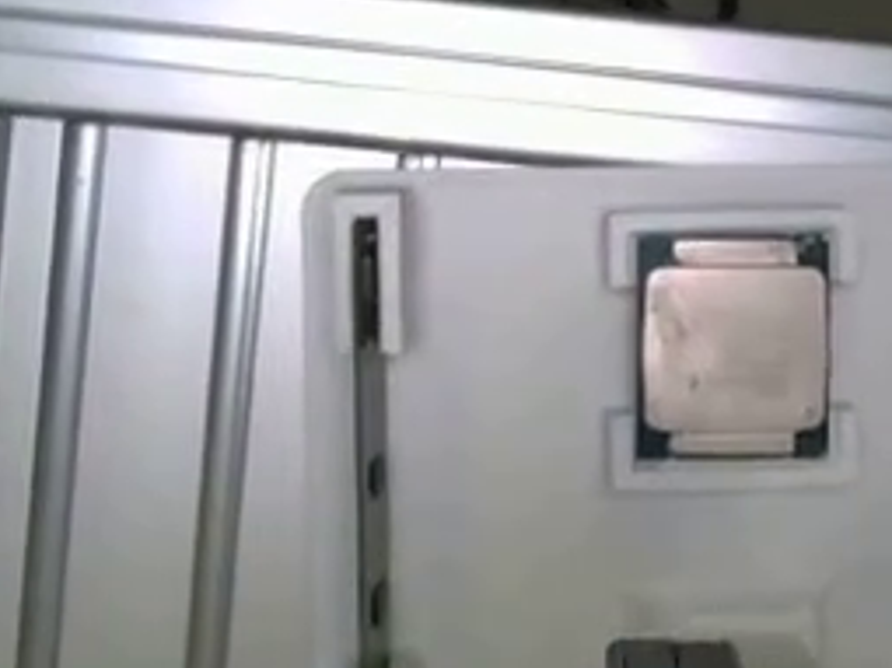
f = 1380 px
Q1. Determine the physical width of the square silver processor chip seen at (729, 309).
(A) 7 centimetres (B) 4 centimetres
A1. B

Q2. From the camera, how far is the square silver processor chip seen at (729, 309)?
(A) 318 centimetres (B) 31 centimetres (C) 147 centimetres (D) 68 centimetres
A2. B

